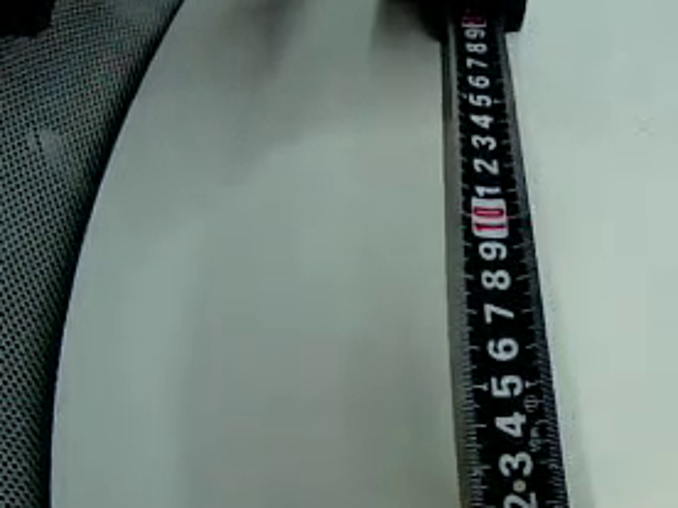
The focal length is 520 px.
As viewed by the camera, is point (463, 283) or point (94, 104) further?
point (94, 104)

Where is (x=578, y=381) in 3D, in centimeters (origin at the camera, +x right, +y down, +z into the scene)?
(6.4, 3.5, 12.8)

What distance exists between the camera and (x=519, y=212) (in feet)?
0.458

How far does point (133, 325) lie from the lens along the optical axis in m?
0.195

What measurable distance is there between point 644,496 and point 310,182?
5.95 inches

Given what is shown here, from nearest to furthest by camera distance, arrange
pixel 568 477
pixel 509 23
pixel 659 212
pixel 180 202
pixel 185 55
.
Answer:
pixel 568 477 < pixel 659 212 < pixel 509 23 < pixel 180 202 < pixel 185 55

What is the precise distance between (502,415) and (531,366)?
0.048 feet

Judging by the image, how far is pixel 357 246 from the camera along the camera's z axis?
172 mm

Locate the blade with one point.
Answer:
[502,320]

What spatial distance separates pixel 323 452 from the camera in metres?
0.145

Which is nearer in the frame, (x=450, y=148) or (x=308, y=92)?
(x=450, y=148)

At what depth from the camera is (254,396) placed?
0.162 metres

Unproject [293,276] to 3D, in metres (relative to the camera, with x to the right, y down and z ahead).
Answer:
(-0.015, 0.007, 0.176)

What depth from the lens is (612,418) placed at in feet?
0.392

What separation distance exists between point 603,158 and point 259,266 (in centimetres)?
12.3

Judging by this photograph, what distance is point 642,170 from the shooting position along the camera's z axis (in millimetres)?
149

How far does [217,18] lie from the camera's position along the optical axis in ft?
0.924

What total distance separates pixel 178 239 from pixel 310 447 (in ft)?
0.334
